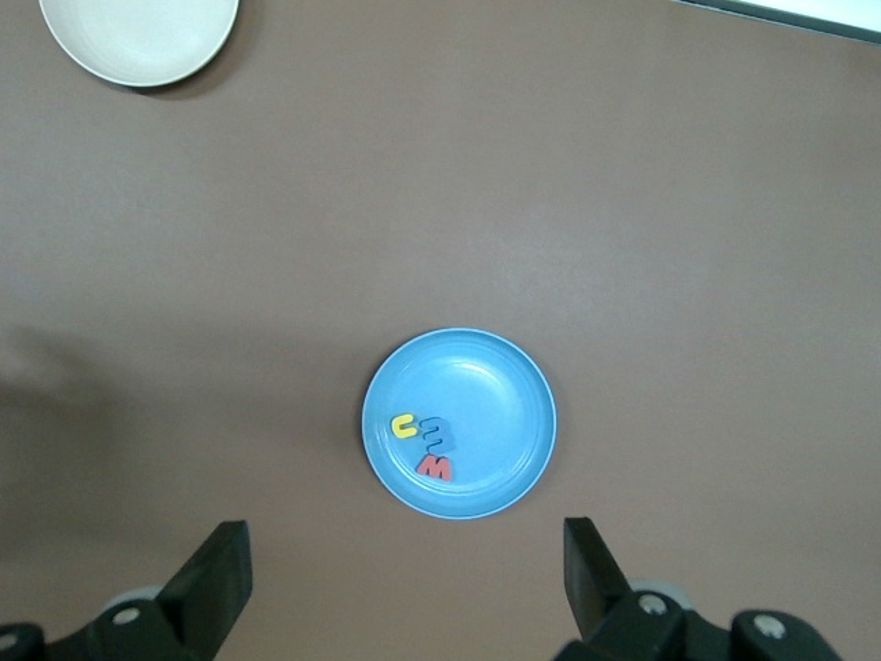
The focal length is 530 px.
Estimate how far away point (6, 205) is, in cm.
55.4
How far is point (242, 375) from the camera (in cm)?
56.2
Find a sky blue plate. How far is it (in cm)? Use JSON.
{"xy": [460, 413], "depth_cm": 55.8}
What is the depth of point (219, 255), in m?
0.556
